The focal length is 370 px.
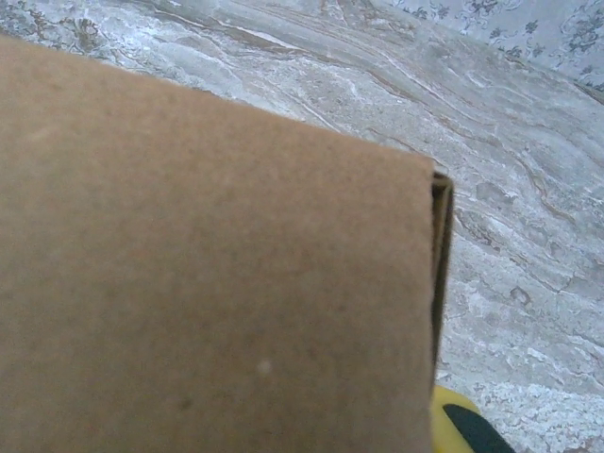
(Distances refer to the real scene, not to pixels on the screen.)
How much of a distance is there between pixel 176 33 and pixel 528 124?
0.999ft

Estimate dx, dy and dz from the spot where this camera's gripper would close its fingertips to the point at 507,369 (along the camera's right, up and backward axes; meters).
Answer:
(0.117, -0.047, -0.119)

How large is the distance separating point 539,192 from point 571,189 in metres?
0.04

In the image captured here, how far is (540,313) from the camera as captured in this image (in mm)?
236

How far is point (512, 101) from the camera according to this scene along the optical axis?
1.107ft

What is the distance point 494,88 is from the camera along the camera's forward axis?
0.34 metres

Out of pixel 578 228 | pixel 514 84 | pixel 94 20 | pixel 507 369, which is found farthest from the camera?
pixel 514 84

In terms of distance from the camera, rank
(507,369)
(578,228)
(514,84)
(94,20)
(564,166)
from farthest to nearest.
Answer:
(514,84), (564,166), (578,228), (94,20), (507,369)

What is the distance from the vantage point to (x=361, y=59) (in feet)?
1.01

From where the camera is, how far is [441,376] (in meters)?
0.20

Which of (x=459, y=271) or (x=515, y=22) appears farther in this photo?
(x=515, y=22)

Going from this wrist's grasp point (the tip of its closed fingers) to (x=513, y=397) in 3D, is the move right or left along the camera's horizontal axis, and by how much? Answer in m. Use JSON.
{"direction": "right", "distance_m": 0.117}

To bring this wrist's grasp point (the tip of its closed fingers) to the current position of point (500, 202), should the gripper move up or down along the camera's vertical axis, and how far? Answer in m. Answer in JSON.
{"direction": "up", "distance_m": 0.054}

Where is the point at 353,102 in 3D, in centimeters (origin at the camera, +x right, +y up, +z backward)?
(3.8, 9.5, -28.2)

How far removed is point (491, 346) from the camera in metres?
0.22

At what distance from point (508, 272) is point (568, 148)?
16.4 cm

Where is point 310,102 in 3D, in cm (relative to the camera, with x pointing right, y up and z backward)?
(0.6, 9.2, -27.0)

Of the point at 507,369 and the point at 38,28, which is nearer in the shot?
the point at 507,369

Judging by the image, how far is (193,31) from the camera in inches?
10.76

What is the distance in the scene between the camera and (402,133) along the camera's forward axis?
28.0 cm

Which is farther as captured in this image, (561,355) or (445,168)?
(445,168)

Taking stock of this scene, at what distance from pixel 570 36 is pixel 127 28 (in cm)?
42.7

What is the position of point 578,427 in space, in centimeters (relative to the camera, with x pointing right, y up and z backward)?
(15.6, -11.4, -20.7)

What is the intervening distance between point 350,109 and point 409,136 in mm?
49

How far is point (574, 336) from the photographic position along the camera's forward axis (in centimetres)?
23.5

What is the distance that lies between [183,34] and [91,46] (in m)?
0.06

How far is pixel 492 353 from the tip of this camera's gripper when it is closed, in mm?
168
